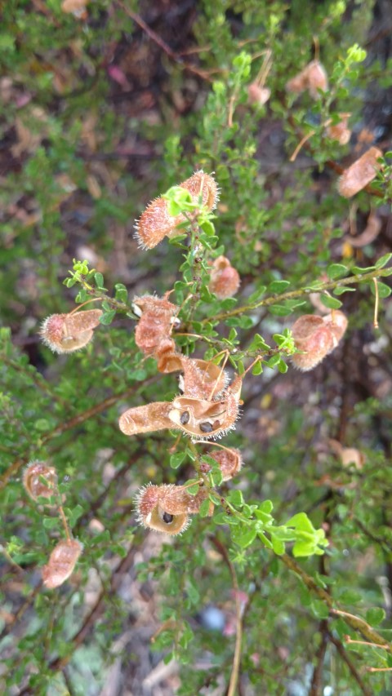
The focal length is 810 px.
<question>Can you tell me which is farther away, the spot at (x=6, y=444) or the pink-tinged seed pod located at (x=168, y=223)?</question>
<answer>spot at (x=6, y=444)</answer>
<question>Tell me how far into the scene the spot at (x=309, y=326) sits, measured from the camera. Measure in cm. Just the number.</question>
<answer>24.2</answer>
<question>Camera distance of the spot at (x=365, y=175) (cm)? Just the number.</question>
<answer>25.6</answer>
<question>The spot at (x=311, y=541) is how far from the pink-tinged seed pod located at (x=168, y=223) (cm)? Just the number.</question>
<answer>8.6</answer>
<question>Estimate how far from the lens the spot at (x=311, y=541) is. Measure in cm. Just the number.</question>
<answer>18.7</answer>
